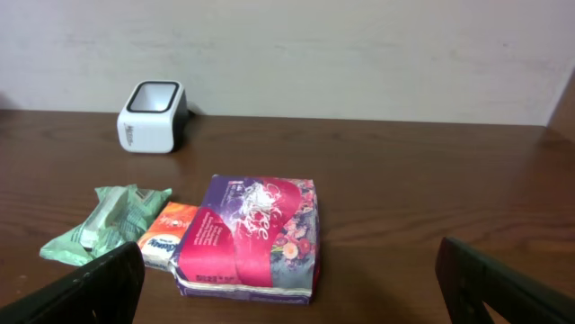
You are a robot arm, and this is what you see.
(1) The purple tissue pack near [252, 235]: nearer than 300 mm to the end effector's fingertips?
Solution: yes
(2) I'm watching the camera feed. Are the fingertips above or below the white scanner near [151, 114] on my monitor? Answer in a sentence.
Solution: The fingertips appear below the white scanner near [151, 114] in the photo.
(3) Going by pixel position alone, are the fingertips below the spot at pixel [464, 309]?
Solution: No.
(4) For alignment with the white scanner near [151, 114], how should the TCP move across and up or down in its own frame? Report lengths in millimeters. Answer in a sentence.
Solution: Shift 206 mm to the left and 49 mm down.
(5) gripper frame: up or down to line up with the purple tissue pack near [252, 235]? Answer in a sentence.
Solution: The gripper should go down.
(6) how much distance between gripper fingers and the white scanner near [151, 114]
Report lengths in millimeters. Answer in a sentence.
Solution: It's 417 mm.
